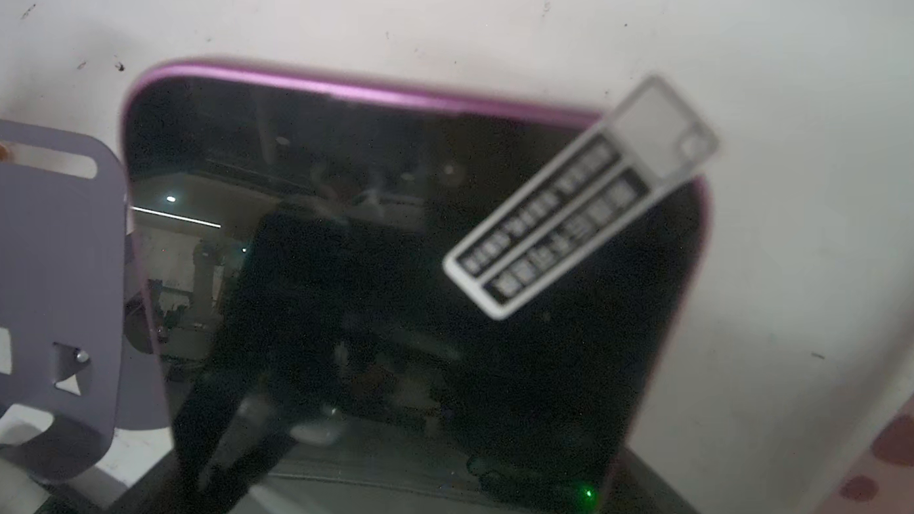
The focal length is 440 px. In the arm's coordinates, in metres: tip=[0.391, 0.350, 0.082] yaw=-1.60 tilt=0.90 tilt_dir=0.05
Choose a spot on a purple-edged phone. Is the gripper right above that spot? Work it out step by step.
Purple-edged phone: pixel (398, 436)
Where the gripper would land: (397, 467)
Gap right in the picture ≈ 0.003 m
Gap up in the picture ≈ 0.006 m
Picture right, in the arm's axes = (cos(yaw), sin(yaw)) = (cos(-1.60), sin(-1.60)) = (-0.029, -1.000)
Picture up, in the arm's axes = (-sin(yaw), cos(yaw)) = (1.000, -0.029)
Move = gap right × picture right + gap up × picture up = 0.003 × (-0.029, -1.000) + 0.006 × (1.000, -0.029) = (0.006, -0.003) m
New position = tip + move = (0.391, 0.350) + (0.006, -0.003) = (0.397, 0.347) m
Length of the move = √(0.006² + (-0.003)²) = 0.007 m
Lined up (within 0.02 m)? 0.007 < 0.02, so yes
